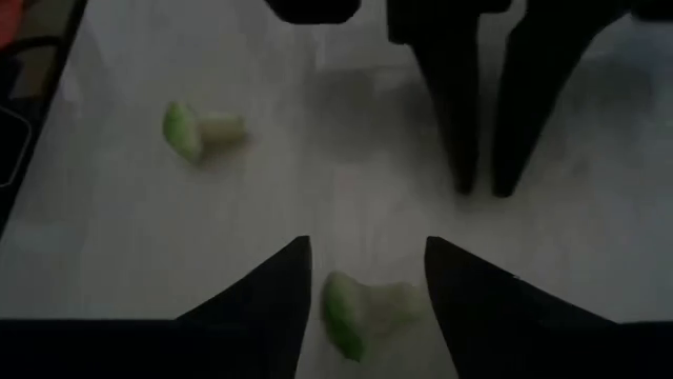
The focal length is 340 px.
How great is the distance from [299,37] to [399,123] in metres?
0.08

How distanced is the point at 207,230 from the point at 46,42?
20.1 cm

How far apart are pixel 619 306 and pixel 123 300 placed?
183mm

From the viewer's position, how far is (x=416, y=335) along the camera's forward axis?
11.7 centimetres

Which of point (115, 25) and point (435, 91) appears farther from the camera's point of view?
point (115, 25)

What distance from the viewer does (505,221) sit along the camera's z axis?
129 millimetres

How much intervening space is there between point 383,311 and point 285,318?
5.5 centimetres

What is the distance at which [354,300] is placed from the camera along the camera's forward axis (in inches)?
4.72

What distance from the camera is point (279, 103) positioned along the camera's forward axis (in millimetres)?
171

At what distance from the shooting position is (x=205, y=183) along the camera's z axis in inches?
6.10

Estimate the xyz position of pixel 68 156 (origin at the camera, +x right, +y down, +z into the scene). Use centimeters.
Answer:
(-14.3, -1.9, 17.9)

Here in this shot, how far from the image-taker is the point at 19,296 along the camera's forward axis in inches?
5.69

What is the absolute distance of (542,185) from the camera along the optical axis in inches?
5.23

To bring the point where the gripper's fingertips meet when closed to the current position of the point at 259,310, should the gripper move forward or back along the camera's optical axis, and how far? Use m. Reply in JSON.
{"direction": "back", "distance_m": 0.048}

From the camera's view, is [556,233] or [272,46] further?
[272,46]

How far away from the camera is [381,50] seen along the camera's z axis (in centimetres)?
17.4

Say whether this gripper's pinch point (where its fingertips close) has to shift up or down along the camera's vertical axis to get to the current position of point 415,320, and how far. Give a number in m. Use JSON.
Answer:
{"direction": "down", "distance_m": 0.026}

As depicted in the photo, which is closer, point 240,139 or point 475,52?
point 475,52

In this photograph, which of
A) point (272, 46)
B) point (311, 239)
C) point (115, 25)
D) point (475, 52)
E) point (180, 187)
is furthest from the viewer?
point (115, 25)

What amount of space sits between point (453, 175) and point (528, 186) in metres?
0.03

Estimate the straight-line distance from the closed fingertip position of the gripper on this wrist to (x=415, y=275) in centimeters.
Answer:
2.7

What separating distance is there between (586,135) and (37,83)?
298 mm

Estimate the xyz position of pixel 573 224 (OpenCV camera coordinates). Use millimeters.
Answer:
(87, 12, 125)

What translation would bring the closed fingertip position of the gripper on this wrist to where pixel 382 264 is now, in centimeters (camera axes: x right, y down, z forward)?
(0.6, 0.9, 2.0)

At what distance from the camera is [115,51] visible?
21.4cm

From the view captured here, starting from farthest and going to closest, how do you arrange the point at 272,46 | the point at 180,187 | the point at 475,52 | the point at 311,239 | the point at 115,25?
the point at 115,25 → the point at 272,46 → the point at 180,187 → the point at 311,239 → the point at 475,52

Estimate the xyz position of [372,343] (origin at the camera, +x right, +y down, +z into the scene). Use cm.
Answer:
(1.2, 5.3, 11.8)
